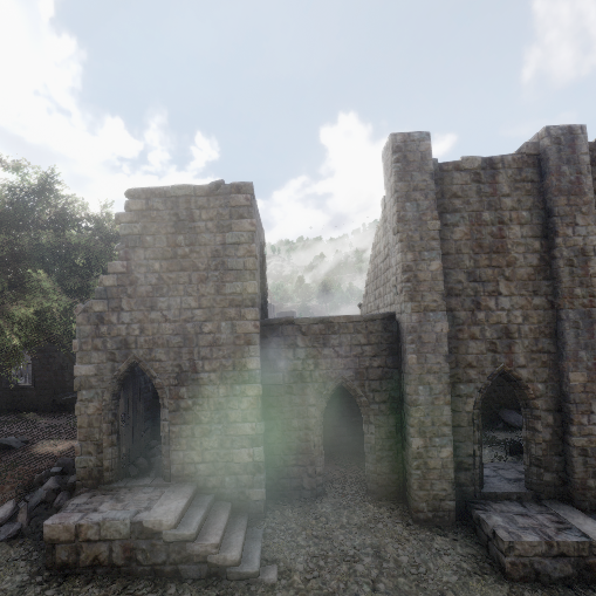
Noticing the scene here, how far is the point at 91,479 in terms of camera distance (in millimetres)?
11559

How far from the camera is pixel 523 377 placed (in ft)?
40.5

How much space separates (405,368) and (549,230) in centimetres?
657

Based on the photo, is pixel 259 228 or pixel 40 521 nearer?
pixel 40 521

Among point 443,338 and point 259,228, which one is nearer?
point 443,338

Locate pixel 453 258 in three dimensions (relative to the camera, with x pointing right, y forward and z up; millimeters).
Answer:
(5198, 12806, 1298)

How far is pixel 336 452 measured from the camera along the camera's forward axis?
15988mm

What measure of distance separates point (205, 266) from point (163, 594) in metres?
9.07

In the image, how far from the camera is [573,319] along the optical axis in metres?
12.1

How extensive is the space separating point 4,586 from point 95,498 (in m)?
2.64

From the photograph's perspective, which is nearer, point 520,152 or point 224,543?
point 224,543

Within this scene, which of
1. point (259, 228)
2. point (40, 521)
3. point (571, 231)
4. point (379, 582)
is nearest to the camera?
point (379, 582)

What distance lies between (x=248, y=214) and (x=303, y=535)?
1019cm

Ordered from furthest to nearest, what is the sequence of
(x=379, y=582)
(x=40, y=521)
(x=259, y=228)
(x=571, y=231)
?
(x=259, y=228)
(x=571, y=231)
(x=40, y=521)
(x=379, y=582)

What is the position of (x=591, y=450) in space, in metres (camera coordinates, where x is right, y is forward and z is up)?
(9.16, 11.69, -4.78)

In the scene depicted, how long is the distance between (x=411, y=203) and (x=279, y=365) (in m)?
7.08

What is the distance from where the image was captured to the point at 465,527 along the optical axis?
1143 centimetres

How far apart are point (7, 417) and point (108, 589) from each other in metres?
19.2

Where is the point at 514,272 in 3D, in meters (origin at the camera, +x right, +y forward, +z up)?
(7.17, 12.71, 0.82)

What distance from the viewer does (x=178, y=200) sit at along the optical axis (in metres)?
12.6

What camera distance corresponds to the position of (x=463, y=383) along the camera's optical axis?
40.5 ft

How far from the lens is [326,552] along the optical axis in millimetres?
10251

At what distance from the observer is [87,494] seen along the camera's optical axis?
433 inches
